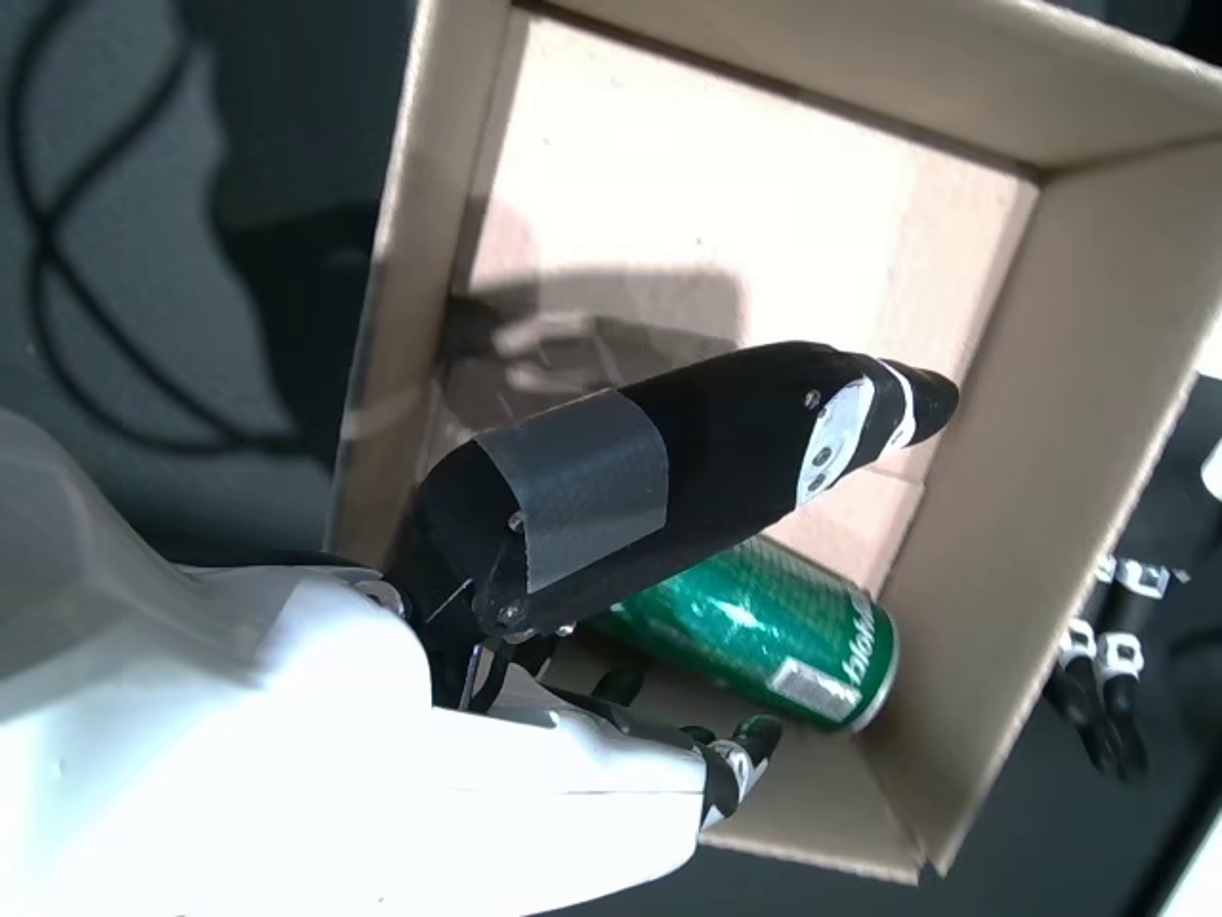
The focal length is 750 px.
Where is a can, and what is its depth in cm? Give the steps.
Location: (774, 619)
Endpoints: (727, 685), (788, 551)
Span in pixels = sqrt((788 - 727)^2 + (685 - 551)^2) = 147 px
Physical span ≈ 4.9 cm
Distance from the camera = focal length * physical span / span in pixels = 750 * 4.9 / 147 = 25.0 cm
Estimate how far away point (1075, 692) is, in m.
0.30
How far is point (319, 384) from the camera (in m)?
0.27
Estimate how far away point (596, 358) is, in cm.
26.5
